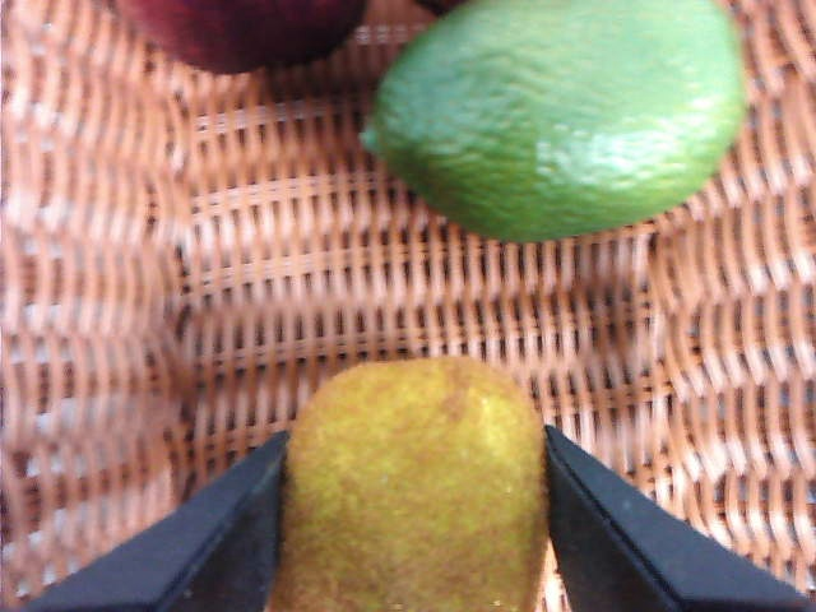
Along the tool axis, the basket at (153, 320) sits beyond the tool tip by 3.0 cm.
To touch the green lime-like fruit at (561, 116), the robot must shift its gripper 2.8 cm to the right, 6.6 cm up and 1.7 cm forward.
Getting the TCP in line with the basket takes 6.7 cm to the left and 1.7 cm up.
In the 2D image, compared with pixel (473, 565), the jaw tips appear higher.
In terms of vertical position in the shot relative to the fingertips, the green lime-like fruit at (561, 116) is further up.
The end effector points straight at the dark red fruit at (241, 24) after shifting 3.9 cm to the left and 8.4 cm up.
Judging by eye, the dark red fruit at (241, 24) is 12.7 cm from the camera.
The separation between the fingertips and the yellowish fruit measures 2.8 cm.
